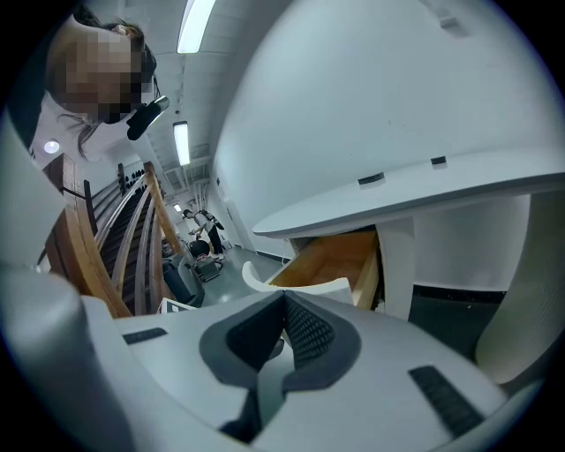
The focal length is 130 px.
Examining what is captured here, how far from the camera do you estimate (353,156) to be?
627mm

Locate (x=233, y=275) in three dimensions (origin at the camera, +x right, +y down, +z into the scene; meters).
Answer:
(-0.863, 0.858, 2.093)

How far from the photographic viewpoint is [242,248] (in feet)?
11.530

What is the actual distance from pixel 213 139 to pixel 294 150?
214.5 centimetres

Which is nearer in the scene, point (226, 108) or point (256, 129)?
point (256, 129)

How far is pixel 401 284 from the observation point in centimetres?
23.2

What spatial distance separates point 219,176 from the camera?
2.579 meters

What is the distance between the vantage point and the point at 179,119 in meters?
1.389

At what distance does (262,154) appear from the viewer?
48.09 inches

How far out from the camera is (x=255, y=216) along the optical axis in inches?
77.83

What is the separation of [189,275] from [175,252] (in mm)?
642

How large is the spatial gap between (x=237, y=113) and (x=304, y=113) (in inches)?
40.00

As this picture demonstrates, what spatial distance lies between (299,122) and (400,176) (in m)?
0.768

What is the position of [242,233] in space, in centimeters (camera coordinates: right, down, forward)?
(-94.7, 18.0, 290.9)

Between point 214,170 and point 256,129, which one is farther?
point 214,170

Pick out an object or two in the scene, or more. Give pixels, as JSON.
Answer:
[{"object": "open drawer", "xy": [331, 257]}]

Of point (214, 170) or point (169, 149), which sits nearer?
point (169, 149)

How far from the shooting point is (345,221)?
0.160 meters
